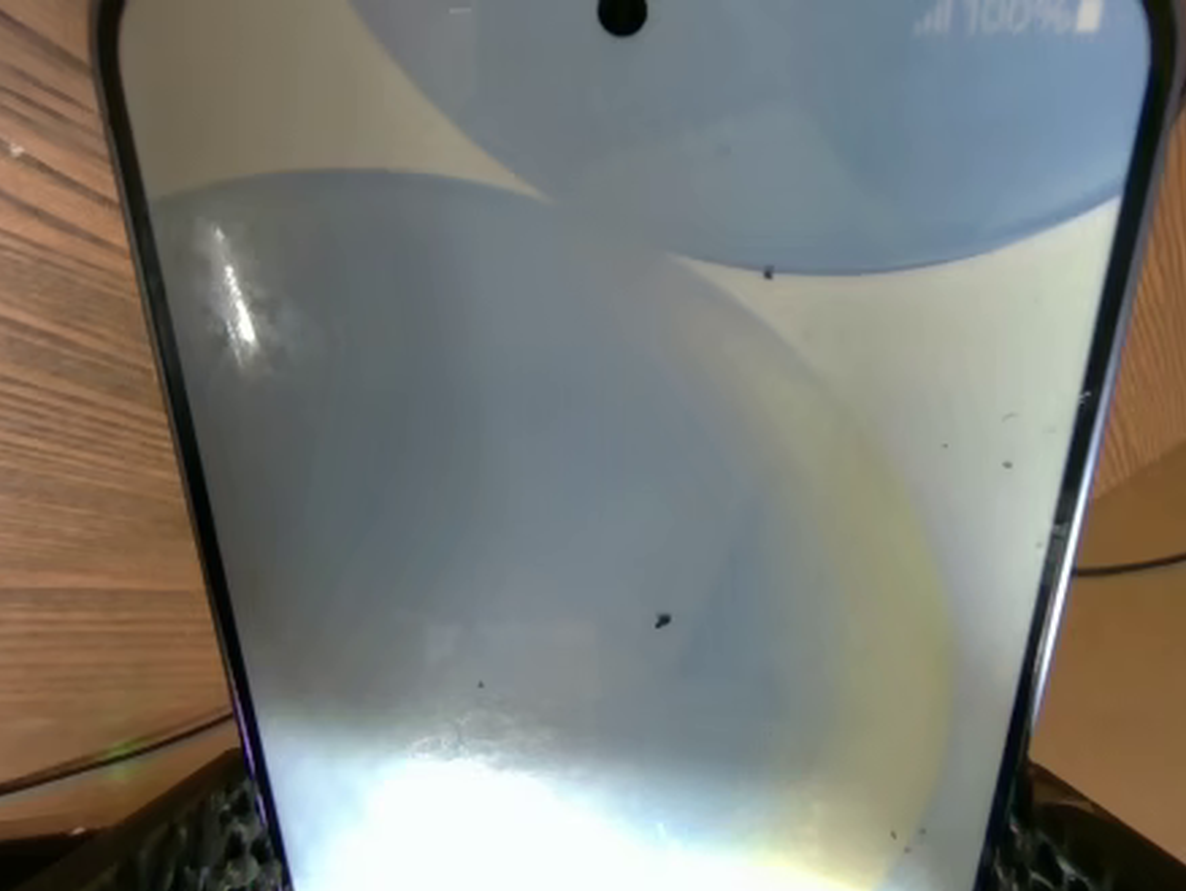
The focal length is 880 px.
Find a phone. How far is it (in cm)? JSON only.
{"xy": [634, 280], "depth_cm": 6.8}
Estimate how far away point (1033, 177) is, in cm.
6.3
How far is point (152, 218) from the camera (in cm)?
7.0
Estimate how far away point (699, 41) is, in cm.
6.1
